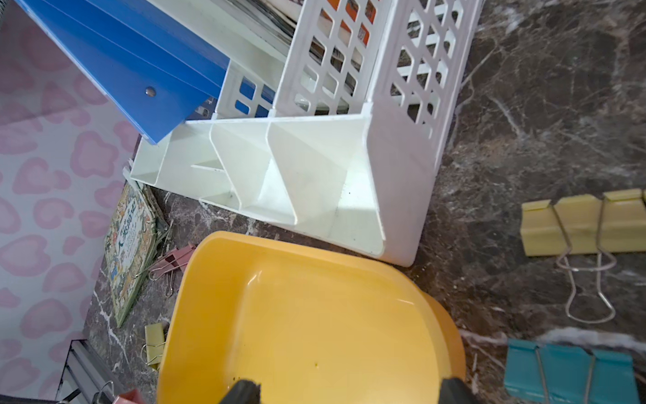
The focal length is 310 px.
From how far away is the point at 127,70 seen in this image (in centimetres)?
27.2

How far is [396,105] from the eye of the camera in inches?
6.75

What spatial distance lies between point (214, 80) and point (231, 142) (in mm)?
53

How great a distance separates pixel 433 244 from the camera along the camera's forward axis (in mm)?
206

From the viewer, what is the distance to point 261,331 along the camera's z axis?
0.944 feet

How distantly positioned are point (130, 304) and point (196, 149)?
317 mm

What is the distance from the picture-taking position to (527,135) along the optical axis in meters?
0.185

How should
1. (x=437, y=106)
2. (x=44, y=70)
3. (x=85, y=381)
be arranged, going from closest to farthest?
(x=437, y=106), (x=85, y=381), (x=44, y=70)

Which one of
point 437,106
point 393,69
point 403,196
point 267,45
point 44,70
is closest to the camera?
point 393,69

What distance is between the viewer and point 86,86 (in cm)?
67.3

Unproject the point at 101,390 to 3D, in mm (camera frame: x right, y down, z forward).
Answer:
(-352, 282, 498)

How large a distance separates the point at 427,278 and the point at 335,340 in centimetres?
8.6

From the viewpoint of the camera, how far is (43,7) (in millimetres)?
235

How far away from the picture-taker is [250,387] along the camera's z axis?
88mm

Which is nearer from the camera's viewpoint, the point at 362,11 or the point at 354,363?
the point at 354,363

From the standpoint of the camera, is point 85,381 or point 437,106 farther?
point 85,381

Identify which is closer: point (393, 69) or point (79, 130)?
point (393, 69)

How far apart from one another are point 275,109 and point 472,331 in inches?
7.13

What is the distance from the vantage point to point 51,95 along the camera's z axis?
63.5cm

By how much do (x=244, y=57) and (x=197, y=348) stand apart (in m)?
0.244

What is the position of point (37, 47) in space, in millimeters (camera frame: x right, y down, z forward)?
(-521, -261, 620)

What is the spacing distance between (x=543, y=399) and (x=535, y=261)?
2.61 inches

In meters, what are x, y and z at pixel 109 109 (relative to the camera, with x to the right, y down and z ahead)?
(-0.449, -0.181, 0.699)
